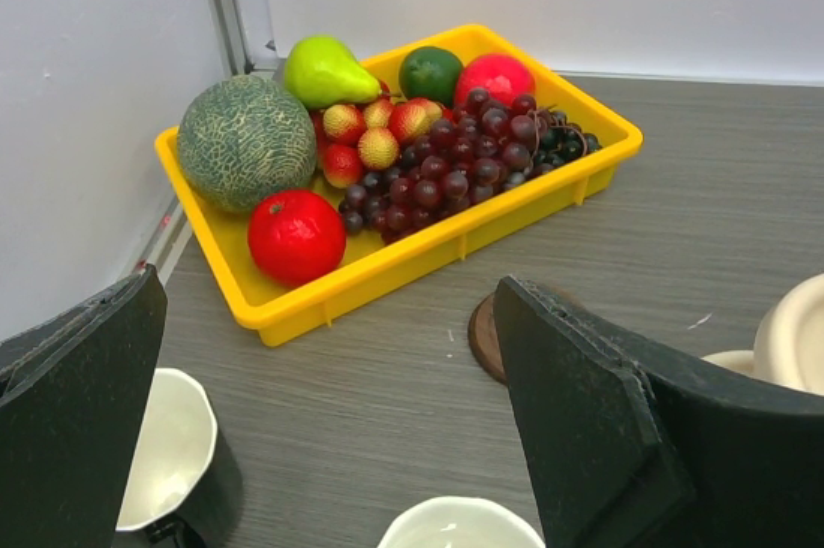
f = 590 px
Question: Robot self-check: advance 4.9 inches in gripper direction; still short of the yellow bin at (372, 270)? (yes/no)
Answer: yes

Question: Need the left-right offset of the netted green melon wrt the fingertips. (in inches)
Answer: 2.8 to the left

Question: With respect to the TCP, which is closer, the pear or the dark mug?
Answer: dark mug

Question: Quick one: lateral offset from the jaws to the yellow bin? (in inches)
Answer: 0.9 to the right

